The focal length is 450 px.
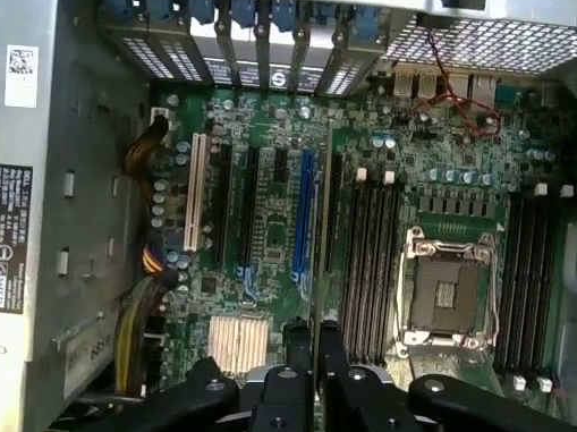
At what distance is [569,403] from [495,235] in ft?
0.435

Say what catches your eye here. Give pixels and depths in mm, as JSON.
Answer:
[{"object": "CPU socket", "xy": [448, 289], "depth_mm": 347}]

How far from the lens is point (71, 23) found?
199mm

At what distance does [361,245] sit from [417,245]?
0.043m

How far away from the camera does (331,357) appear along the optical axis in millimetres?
128

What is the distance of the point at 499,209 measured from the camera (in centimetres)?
34.7

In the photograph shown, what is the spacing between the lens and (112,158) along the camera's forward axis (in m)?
0.268

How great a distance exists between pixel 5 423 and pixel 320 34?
0.775 feet

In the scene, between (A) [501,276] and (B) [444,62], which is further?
(A) [501,276]

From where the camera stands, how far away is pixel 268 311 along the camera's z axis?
0.342 metres

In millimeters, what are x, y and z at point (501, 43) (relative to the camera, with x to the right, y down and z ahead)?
(122, -98, 255)

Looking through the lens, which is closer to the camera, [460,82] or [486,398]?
[486,398]

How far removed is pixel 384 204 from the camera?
340 mm

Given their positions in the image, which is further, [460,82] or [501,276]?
[501,276]

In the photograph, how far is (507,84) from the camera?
1.073 feet

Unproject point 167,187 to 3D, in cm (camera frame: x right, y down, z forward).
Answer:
(-9.1, -2.1, 33.4)

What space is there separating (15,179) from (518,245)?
1.110 ft

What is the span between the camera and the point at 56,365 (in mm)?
220
